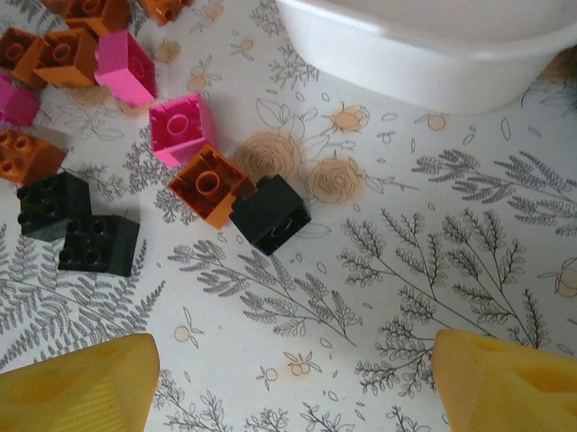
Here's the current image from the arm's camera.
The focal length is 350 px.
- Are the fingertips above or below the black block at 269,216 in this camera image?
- below
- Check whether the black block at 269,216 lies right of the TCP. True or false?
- false
